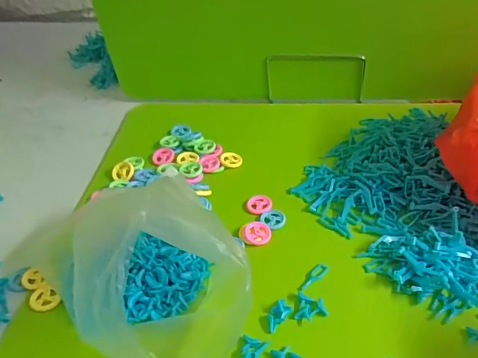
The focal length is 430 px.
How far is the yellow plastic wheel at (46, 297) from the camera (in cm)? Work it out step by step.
Endpoints: (30, 308), (56, 291)
Physical size ≈ 3.1 cm
Size in pixels = sqrt((56 - 30)^2 + (308 - 291)^2) = 31 px
Distance = focal length * physical size / size in pixels = 430 * 3.1 / 31 = 43.0 cm
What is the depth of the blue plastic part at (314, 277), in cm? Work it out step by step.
Endpoints: (298, 290), (327, 266)
Physical size ≈ 3.9 cm
Size in pixels = sqrt((327 - 298)^2 + (290 - 266)^2) = 38 px
Distance = focal length * physical size / size in pixels = 430 * 3.9 / 38 = 44.1 cm
